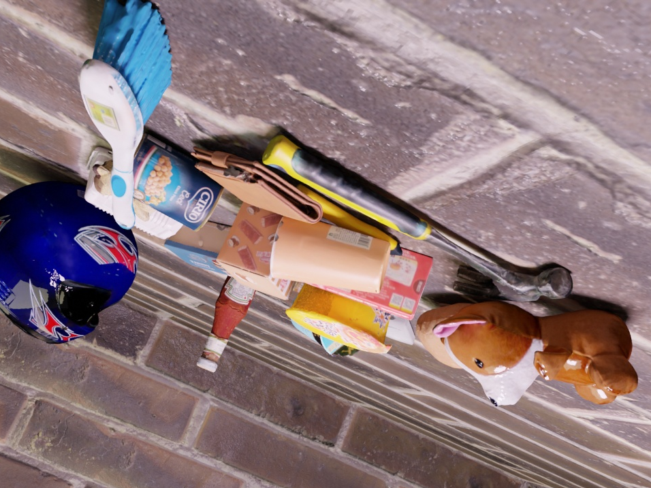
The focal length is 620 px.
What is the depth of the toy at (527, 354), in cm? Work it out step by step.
Edges: (421, 342), (632, 342)
True size across the view ≈ 23.3 cm
Apparent size = 632 - 421 = 211 px
Distance from the camera = focal length * true size / apparent size = 620 * 23.3 / 211 = 68.5 cm
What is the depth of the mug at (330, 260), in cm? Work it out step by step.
Edges: (271, 246), (387, 265)
True size across the view ≈ 13.2 cm
Apparent size = sqrt((387 - 271)^2 + (265 - 246)^2) = 118 px
Distance from the camera = focal length * true size / apparent size = 620 * 13.2 / 118 = 69.4 cm
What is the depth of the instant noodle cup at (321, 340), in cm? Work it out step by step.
Edges: (291, 322), (356, 352)
True size across the view ≈ 12.3 cm
Apparent size = sqrt((356 - 291)^2 + (352 - 322)^2) = 72 px
Distance from the camera = focal length * true size / apparent size = 620 * 12.3 / 72 = 105.9 cm
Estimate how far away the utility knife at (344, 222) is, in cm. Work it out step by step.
Edges: (298, 188), (401, 248)
True size across the view ≈ 13.4 cm
Apparent size = sqrt((401 - 298)^2 + (248 - 188)^2) = 119 px
Distance from the camera = focal length * true size / apparent size = 620 * 13.4 / 119 = 69.8 cm
